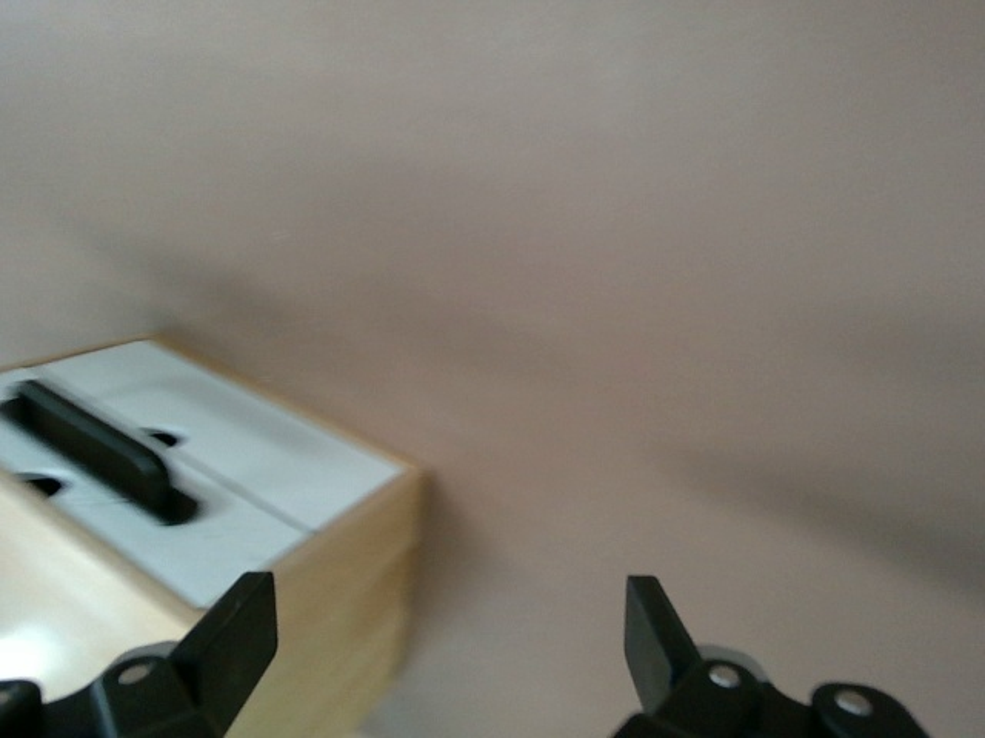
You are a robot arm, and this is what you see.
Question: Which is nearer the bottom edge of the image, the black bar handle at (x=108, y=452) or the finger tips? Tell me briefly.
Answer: The finger tips are closer to the bottom edge than the black bar handle at (x=108, y=452).

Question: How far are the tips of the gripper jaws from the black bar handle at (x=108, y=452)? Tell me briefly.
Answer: Roughly 12.5 in.

